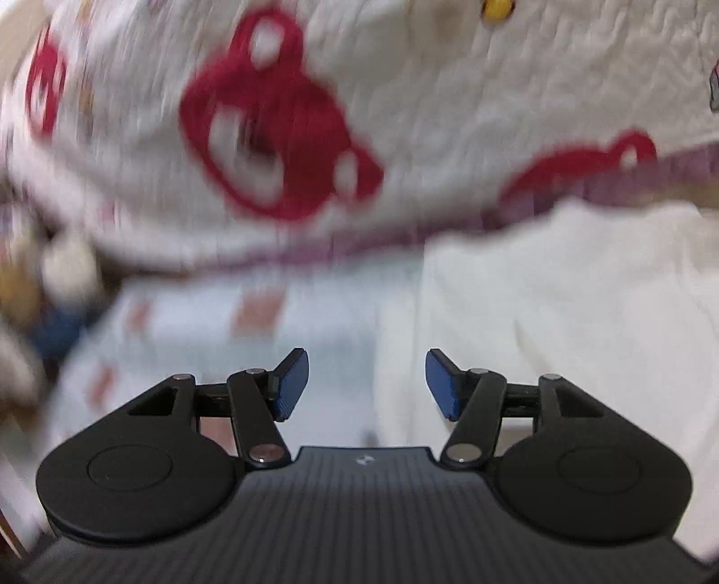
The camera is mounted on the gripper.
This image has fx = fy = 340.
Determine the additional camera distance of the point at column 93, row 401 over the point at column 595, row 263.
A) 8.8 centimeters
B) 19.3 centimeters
A)
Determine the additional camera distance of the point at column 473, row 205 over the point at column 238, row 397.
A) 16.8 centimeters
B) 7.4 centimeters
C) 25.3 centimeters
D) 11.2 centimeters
C)
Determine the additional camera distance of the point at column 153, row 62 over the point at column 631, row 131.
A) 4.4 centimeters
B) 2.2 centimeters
A)
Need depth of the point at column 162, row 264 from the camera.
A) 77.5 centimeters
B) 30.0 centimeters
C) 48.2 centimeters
C)
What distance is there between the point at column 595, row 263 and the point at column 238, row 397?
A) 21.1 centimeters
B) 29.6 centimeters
B)
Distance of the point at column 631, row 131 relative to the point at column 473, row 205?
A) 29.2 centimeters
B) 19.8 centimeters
B)
